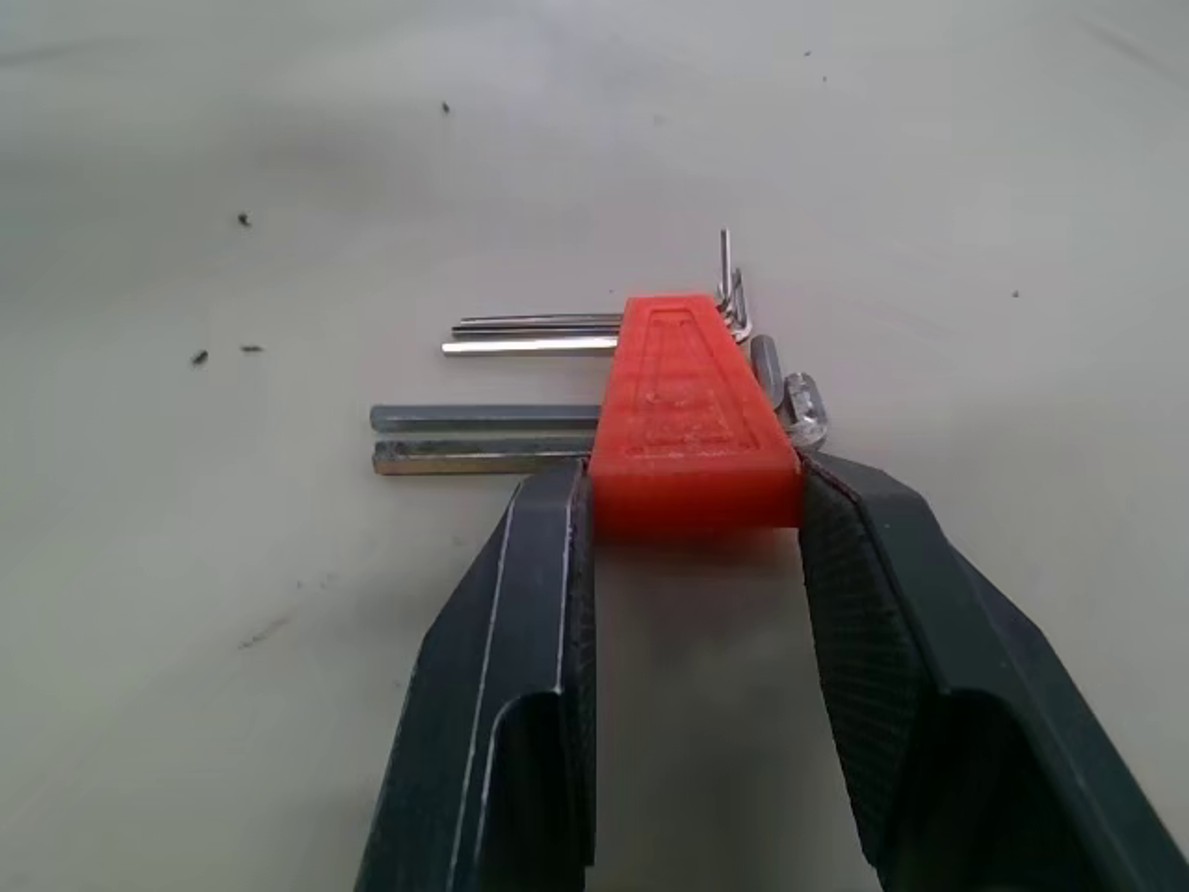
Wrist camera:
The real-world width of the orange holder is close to 24 millimeters.
